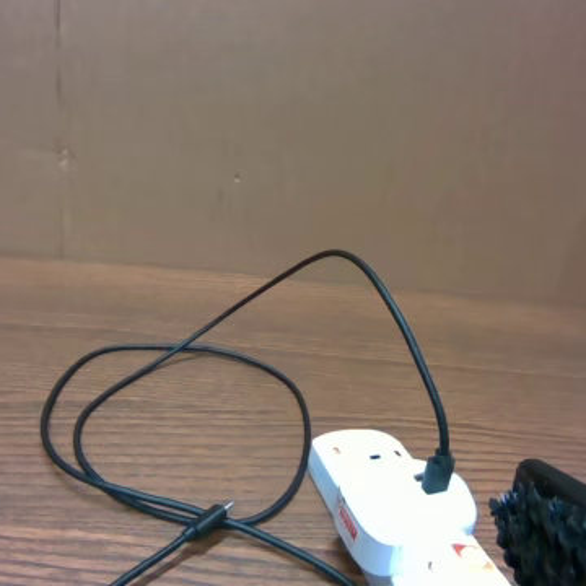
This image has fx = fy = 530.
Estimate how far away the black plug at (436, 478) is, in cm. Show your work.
Real size ≈ 2.2 cm
Endpoints: (432, 493), (444, 453)
Size in pixels = √((444 - 432)² + (493 - 453)²) = 42 px
Distance = focal length · real size / size in pixels = 530 · 2.2 / 42 = 27.8 cm
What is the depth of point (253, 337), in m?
0.499
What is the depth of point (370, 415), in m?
0.413
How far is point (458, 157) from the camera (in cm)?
58.6
